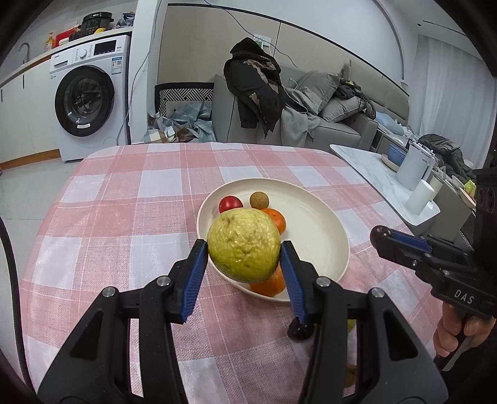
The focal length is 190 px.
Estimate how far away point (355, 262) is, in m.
0.23
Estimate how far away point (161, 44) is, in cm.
111.3
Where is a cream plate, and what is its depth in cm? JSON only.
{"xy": [316, 233], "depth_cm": 25.8}
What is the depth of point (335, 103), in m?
1.32
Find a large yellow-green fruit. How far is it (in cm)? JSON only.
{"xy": [244, 241], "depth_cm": 10.3}
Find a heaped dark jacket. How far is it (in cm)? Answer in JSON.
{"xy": [252, 72], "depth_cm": 87.9}
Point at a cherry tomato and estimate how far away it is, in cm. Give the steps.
Location: (228, 202)
Edge pixels: (218, 206), (240, 200)
Apparent size = √((240 − 218)² + (206 − 200)²) = 23 px
True size ≈ 2.8 cm
Distance = focal length × true size ÷ apparent size = 190 × 2.8 ÷ 23 = 23.1 cm
